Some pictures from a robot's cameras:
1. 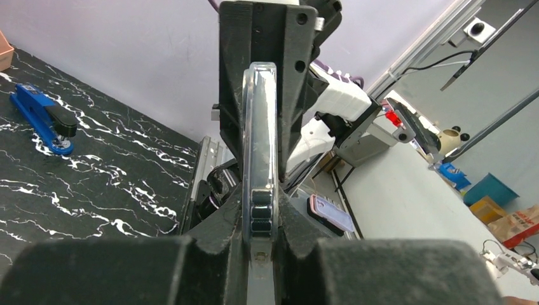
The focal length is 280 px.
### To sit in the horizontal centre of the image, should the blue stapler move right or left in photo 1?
right

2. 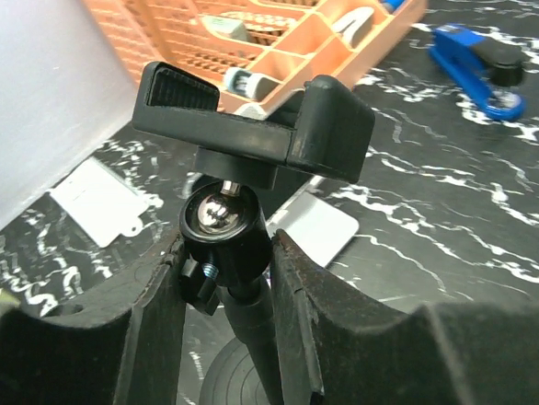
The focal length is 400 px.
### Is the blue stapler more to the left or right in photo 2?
right

